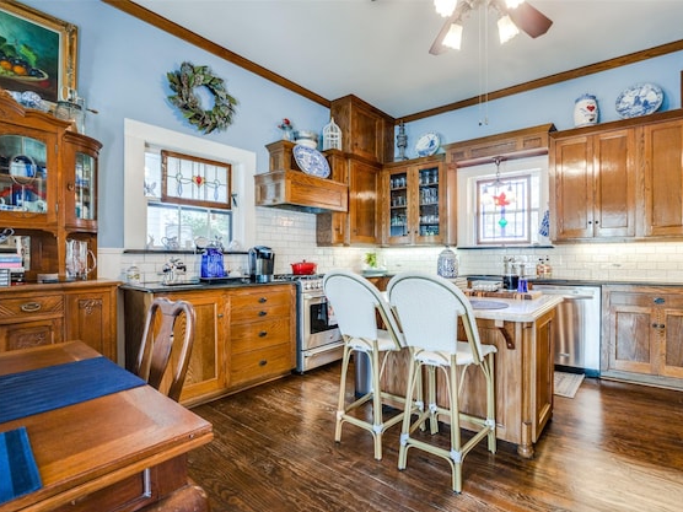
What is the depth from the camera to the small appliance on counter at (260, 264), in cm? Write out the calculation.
Edges: (261, 245), (261, 282)
True size across the view ≈ 36.8 cm
Size in pixels = 282 - 245 = 37 px
Focal length ≈ 360 px
Distance from the camera = focal length × true size / size in pixels = 360 × 36.8 / 37 = 358.1 cm
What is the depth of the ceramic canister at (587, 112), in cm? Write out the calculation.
Edges: (587, 93), (587, 126)
True size across the view ≈ 34.3 cm
Size in pixels = 126 - 93 = 33 px
Distance from the camera = focal length × true size / size in pixels = 360 × 34.3 / 33 = 374.2 cm
